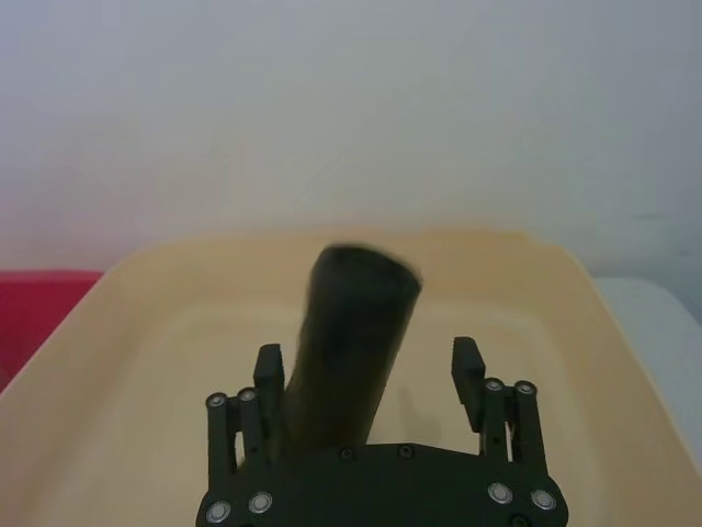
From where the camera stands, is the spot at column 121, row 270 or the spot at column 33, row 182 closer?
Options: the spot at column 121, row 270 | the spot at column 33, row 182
the spot at column 121, row 270
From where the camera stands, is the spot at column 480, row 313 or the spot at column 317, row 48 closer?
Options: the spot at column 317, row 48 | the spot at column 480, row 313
the spot at column 317, row 48
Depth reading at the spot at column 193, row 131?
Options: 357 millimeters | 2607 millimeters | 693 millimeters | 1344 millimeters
357 millimeters
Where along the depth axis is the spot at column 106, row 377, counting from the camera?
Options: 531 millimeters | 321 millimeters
321 millimeters
